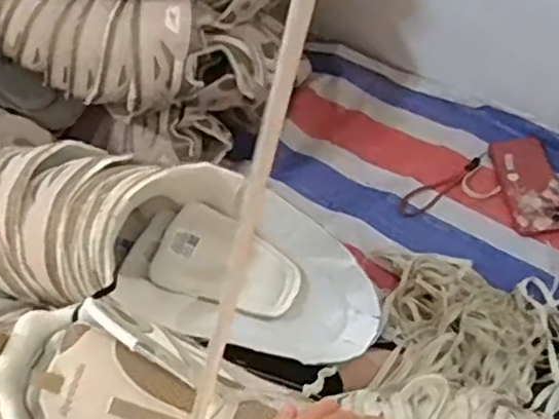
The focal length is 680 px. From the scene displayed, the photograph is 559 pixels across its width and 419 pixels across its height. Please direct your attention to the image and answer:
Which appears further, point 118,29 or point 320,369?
point 118,29

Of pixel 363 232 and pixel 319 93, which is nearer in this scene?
pixel 363 232

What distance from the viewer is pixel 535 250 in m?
0.914

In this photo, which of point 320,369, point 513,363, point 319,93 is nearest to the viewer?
point 320,369

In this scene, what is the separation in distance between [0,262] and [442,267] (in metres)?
0.531

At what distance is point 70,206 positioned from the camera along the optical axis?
1.919 feet

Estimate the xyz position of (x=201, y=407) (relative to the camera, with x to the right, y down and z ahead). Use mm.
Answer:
(-50, 128, 437)

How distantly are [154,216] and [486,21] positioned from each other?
59.6 cm

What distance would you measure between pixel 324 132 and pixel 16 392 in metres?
0.683

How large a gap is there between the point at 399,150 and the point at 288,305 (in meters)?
0.478

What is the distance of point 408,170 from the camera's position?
1017 mm

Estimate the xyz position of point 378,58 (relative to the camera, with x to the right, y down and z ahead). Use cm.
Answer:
(16.0, -24.5, 109.6)

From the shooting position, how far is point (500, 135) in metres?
1.011

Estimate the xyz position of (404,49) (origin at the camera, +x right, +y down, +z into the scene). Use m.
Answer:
(0.197, -0.252, 1.070)

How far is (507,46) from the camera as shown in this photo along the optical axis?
988 mm

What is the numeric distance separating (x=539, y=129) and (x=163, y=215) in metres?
0.598

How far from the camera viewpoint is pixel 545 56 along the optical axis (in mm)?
961

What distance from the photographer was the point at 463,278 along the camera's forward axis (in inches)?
33.25

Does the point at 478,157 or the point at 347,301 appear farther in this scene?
the point at 478,157

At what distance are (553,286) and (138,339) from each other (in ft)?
1.976

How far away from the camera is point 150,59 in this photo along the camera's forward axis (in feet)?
2.626

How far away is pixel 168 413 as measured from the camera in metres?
0.435

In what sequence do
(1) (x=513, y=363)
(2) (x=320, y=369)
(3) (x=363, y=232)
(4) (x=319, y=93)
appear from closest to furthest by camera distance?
(2) (x=320, y=369), (1) (x=513, y=363), (3) (x=363, y=232), (4) (x=319, y=93)
